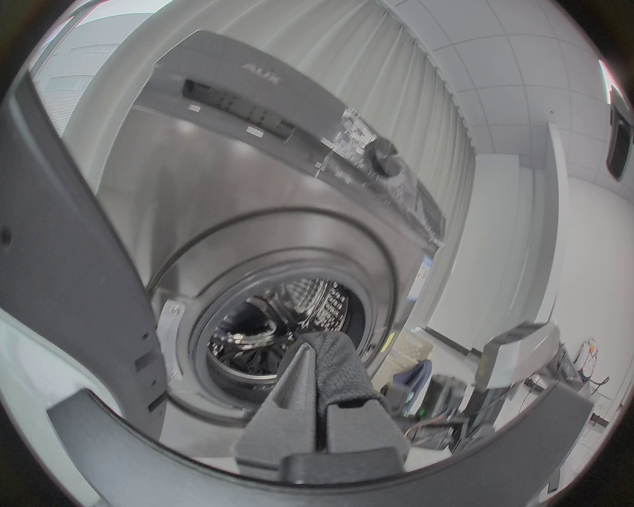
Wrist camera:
1. Estimate how far from the lens the point at (204, 293) is. Roughly is fine.
166 mm.
2. please estimate depth for the point at (452, 275)
Roughly is fine.
1926 mm.
3. does the point at (238, 124) sit closer to the lens than the point at (437, 192) does
Yes.
4. If you measured straight from the point at (283, 182) to the point at (204, 293) with a ruler, what would you get? Roughly is fine.
147 mm.
5. Does the point at (283, 182) lie beyond 130 mm of the camera?
Yes.
6. Range to the point at (170, 309)? Roughly is fine.
148 mm.
7. The point at (259, 153) — depth? Roughly is fine.
149 mm.
8. Give an estimate of the distance between the point at (238, 124) and the point at (452, 275). Roughly is fine.
2650 mm.
